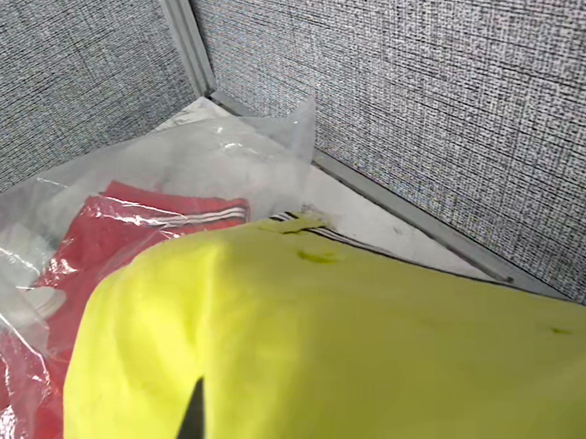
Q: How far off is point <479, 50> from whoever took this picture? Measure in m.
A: Point <479, 50> lies at roughly 0.350 metres from the camera.
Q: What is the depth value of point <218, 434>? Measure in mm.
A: Point <218, 434> has a depth from the camera of 81 millimetres.
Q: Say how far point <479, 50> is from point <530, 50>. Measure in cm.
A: Measured in 3D, the distance from point <479, 50> to point <530, 50> is 3.9 centimetres.
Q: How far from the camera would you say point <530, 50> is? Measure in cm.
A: Looking through the camera, point <530, 50> is about 32.1 centimetres away.
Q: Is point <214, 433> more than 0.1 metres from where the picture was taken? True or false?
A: False
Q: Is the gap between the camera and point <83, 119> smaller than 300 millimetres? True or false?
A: False
